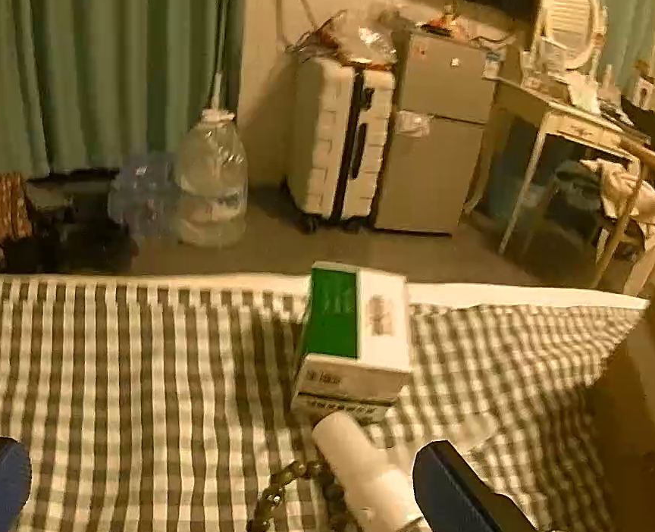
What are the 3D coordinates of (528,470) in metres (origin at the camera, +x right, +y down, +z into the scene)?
(0.180, 0.164, 0.345)

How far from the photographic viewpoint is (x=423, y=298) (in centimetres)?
48.1

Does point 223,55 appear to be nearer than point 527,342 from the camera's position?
No

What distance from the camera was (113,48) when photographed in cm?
160.6

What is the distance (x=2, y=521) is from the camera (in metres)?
0.068

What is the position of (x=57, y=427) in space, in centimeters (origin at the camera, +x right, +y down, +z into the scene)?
(-18.9, 11.6, 28.0)

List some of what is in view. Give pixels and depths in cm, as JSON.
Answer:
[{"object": "checked bedspread", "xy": [101, 383], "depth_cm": 31.7}]

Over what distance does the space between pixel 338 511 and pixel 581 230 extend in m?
1.899

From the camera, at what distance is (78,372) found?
1.043 feet

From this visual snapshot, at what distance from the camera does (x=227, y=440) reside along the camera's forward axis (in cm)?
31.1

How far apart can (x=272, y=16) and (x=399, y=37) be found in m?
0.511

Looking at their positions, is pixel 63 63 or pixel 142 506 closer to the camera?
pixel 142 506

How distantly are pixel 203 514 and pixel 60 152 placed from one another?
1.939m

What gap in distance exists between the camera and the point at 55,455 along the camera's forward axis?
264mm

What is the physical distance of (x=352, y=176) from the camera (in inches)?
66.25

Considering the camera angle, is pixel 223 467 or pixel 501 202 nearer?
pixel 223 467

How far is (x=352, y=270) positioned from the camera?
36.6cm

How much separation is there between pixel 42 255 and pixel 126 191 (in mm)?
362
